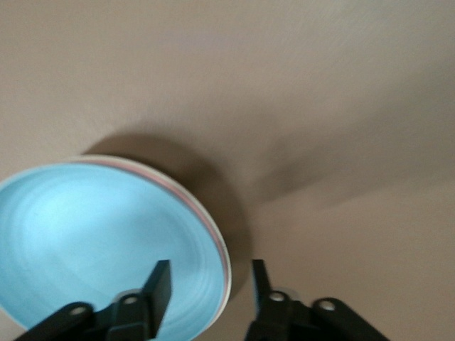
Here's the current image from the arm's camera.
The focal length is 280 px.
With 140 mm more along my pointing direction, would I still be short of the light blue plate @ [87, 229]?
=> no
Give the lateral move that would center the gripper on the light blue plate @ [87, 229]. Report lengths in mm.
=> left 112
